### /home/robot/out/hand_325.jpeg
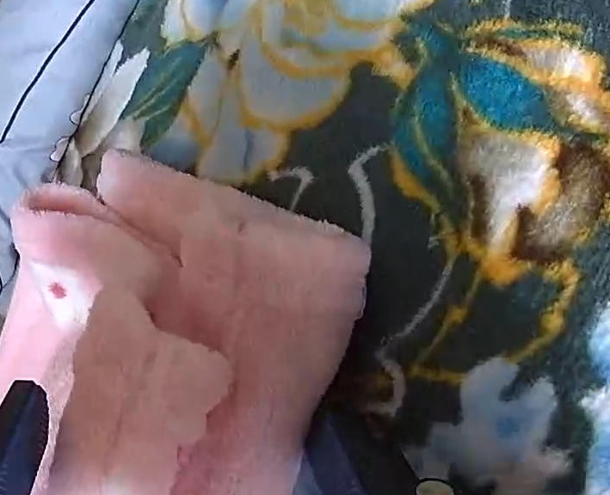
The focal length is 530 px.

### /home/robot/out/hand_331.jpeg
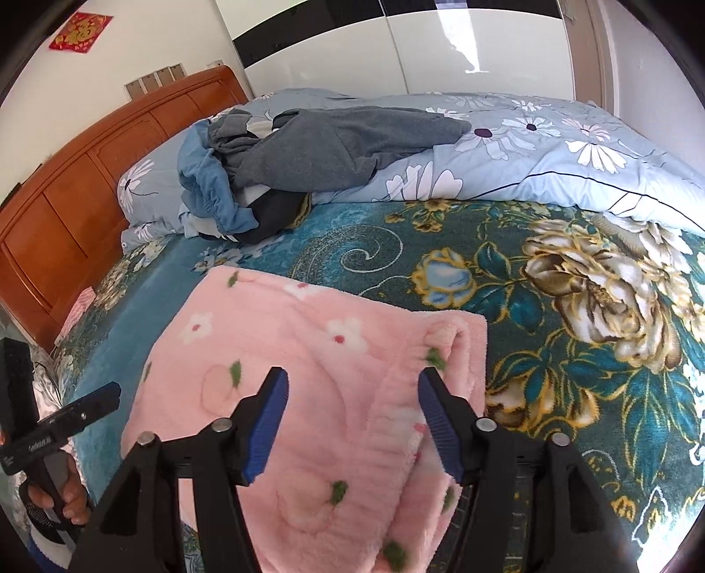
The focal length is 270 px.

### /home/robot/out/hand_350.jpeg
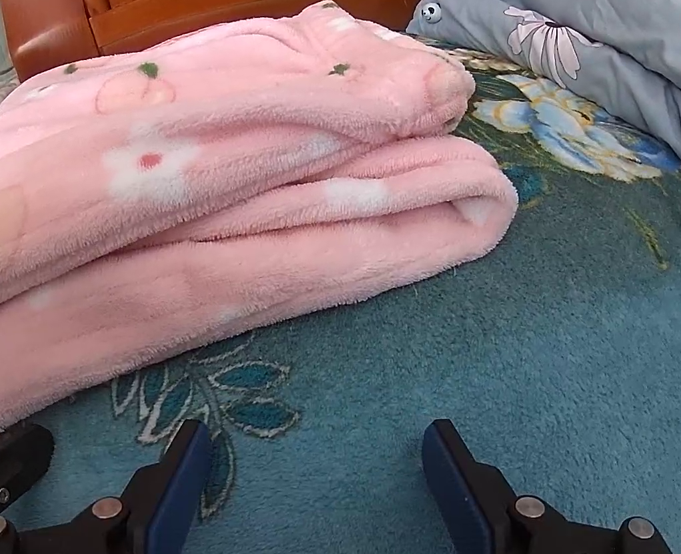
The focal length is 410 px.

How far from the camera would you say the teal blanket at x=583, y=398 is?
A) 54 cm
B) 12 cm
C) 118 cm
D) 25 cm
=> B)
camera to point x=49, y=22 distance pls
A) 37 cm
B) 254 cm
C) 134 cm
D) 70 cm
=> A)
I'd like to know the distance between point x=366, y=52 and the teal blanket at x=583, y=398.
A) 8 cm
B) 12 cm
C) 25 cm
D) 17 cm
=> D)
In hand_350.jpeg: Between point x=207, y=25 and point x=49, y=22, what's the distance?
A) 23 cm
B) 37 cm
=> A)
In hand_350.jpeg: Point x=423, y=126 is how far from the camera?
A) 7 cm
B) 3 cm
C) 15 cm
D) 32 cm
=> C)
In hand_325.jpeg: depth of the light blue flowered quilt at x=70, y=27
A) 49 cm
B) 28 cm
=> B)
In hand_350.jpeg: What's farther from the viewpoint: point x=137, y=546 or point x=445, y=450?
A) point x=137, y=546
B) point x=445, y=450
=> B)
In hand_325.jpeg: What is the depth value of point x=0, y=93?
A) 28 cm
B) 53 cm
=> A)
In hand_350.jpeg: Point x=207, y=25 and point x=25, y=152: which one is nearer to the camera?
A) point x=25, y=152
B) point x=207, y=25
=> A)
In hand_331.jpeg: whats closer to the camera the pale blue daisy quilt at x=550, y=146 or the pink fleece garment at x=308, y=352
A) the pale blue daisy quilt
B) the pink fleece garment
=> B)
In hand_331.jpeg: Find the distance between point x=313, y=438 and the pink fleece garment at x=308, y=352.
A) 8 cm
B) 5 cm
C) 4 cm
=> B)
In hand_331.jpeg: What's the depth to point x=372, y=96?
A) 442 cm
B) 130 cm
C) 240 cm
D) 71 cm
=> B)
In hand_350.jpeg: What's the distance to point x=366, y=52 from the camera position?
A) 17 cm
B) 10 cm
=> A)
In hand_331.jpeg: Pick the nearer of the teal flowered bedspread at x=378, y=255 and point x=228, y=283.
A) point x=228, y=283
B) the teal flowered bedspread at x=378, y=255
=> A)
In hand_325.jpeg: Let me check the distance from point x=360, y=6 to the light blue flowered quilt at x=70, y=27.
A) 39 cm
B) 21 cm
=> B)
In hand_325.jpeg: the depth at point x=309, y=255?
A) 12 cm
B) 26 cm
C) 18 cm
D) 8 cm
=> A)
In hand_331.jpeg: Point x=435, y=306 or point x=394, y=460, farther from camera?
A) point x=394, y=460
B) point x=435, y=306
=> B)
